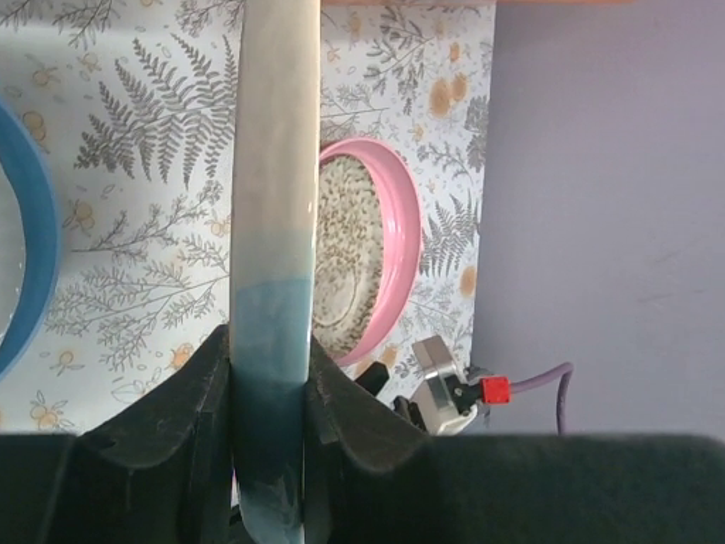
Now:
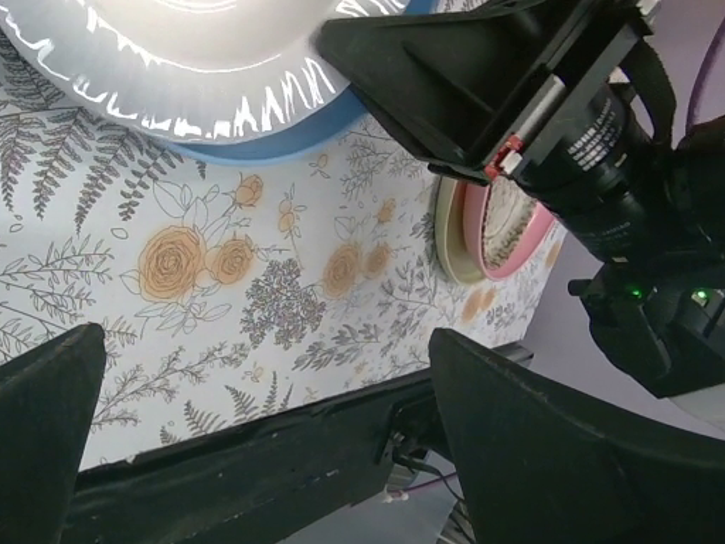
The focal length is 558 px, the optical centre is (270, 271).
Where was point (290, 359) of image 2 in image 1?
hidden
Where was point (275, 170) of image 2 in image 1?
[7, 392]
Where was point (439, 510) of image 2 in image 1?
out of view
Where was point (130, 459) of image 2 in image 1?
out of view
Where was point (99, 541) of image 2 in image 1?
out of view
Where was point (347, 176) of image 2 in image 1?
[107, 354]
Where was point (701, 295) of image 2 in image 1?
hidden
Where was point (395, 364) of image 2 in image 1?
hidden
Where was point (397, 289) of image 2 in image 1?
hidden
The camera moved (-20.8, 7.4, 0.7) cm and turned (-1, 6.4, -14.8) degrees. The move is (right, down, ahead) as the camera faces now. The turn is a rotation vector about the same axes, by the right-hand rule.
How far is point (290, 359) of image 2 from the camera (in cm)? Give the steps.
Same point in image 1: hidden, so can't triangulate
Depth by eye ≈ 38.2 cm
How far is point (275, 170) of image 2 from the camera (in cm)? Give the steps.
Same point in image 1: (7, 392)
Lens distortion: small
With the camera's turn undone = (7, 392) rotated by (1, -6.4, 14.8) degrees = (-95, 306)
Disparity in x = -95 - 275 = -370 px
Pixels from centre = -95 - 270 = -365 px
Depth = (focal length × move right - pixels from centre × move ahead) / disparity = (558 × (-20.8) - (-365) × 0.7) / (-370) = (-11606.4 - (-255.5)) / (-370) = -11350.9 / (-370) = 30.7 cm
